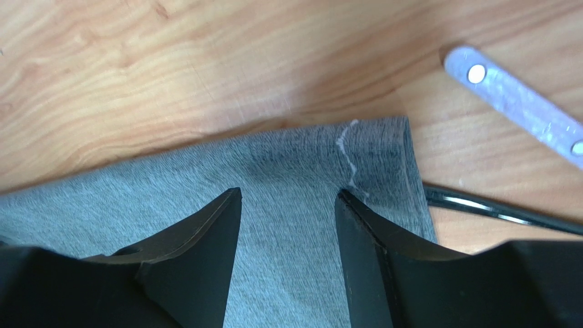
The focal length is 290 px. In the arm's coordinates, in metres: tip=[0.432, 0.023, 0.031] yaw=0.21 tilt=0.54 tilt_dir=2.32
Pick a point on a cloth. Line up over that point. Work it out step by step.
Cloth: at (85, 214)
Going straight down, the gripper lands at: (293, 185)
Gap right in the image ≈ -0.178 m
Gap up in the image ≈ -0.056 m
Image right, in the arm's axes = (cos(yaw), sin(yaw)) = (cos(0.21), sin(0.21)) = (0.978, 0.208)
Image up, in the arm's axes = (-sin(yaw), cos(yaw)) = (-0.208, 0.978)
Move = gap right · image right + gap up · image up = -0.178 · (0.978, 0.208) + (-0.056) · (-0.208, 0.978) = (-0.162, -0.092) m
Target = tip + move = (0.432, 0.023) + (-0.162, -0.092) = (0.270, -0.069) m
Distance to move = √((-0.162)² + (-0.092)²) = 0.186 m
Lined up before moving (within 0.02 m)? 0.186 ≥ 0.02, so no
